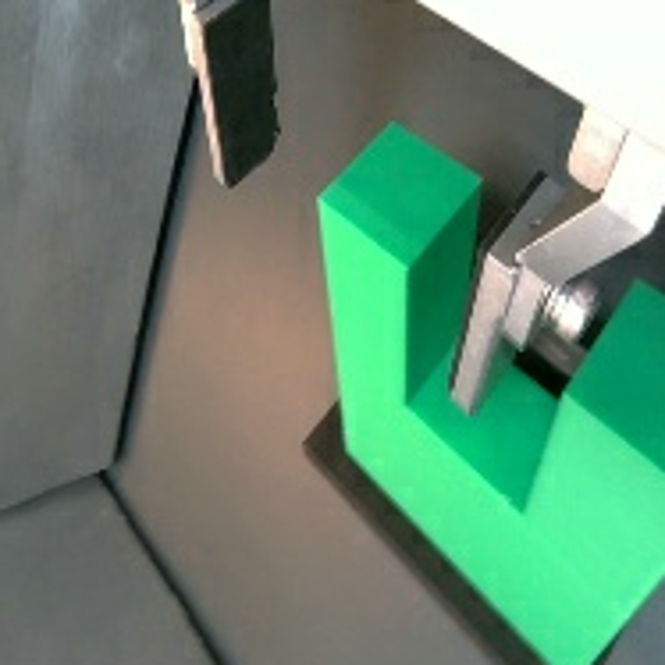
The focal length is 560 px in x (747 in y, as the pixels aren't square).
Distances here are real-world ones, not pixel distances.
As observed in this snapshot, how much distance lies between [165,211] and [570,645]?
268 millimetres

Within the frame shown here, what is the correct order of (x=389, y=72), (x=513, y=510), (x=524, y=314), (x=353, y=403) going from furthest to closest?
1. (x=389, y=72)
2. (x=353, y=403)
3. (x=513, y=510)
4. (x=524, y=314)

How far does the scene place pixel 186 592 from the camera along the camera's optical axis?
337 mm

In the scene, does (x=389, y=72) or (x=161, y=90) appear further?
(x=161, y=90)

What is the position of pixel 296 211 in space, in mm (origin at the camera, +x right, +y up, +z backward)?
(-17, 43, -270)

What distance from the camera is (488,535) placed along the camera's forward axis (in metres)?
0.17

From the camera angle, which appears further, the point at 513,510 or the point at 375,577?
the point at 375,577

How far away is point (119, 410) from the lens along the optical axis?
35.4cm

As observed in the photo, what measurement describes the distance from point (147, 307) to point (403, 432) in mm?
221

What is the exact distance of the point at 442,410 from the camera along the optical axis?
0.16 meters

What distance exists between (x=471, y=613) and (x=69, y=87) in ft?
0.90

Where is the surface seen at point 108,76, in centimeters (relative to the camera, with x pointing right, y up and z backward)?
(-11.8, 10.1, -29.3)

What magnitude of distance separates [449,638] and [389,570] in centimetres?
3.4

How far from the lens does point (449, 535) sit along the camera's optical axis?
0.19 metres

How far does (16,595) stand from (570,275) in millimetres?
375

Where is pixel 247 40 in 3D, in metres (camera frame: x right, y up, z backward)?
(-0.021, 0.053, -0.136)

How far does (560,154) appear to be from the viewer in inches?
7.83

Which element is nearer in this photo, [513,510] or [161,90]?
[513,510]

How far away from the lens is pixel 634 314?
0.12 m

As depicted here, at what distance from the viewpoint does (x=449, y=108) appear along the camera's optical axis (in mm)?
222

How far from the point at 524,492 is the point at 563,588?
22mm

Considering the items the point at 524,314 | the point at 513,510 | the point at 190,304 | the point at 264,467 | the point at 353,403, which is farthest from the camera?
the point at 190,304

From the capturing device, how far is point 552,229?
112 mm
